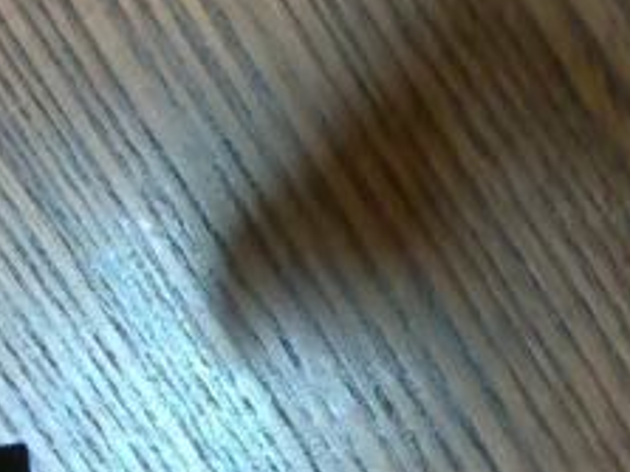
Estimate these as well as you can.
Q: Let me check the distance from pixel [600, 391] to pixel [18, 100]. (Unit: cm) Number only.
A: 8.4
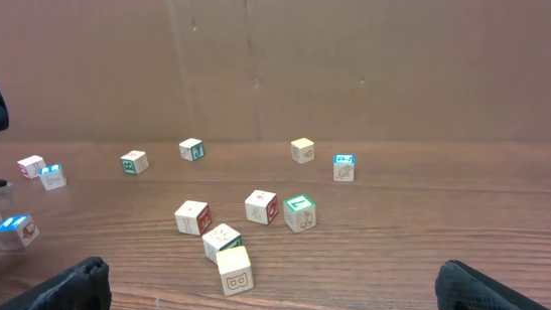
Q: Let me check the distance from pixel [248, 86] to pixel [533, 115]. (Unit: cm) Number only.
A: 49.3
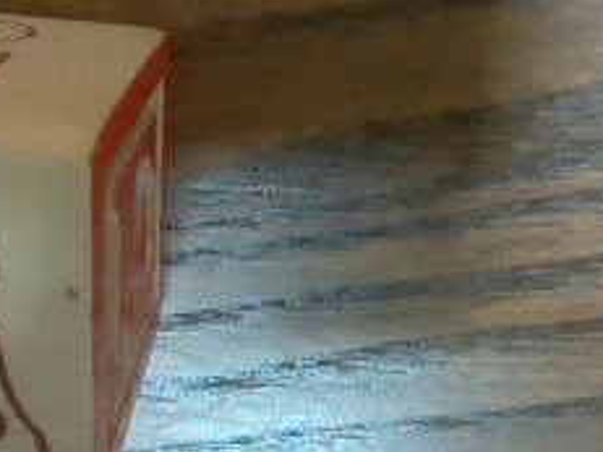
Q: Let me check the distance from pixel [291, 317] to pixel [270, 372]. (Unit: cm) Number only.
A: 0.7
